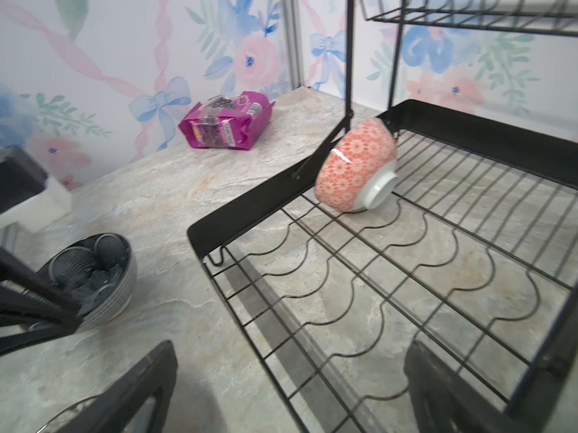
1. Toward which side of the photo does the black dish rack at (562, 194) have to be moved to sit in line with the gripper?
left
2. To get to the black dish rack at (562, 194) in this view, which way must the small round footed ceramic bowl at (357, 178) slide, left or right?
right
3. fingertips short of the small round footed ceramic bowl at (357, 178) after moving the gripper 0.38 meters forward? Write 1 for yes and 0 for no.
0
